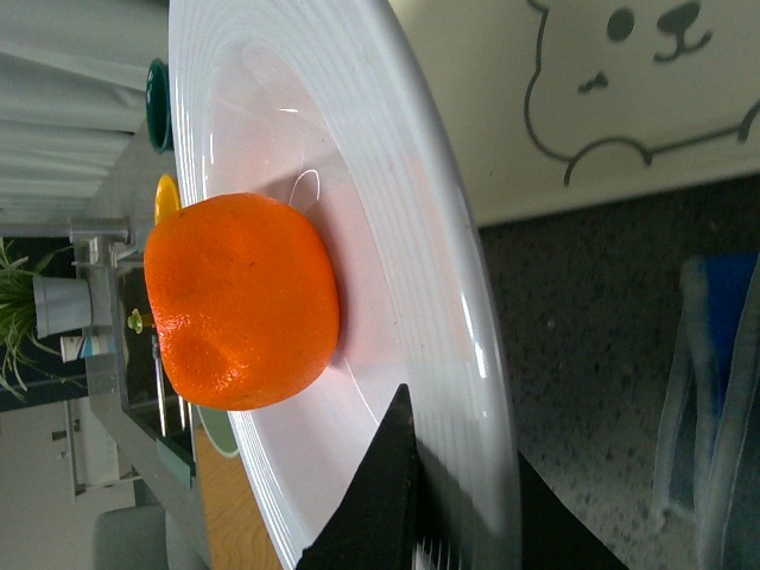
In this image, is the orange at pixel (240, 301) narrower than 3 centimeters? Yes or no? no
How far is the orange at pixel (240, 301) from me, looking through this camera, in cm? roughly 13.9 centimeters
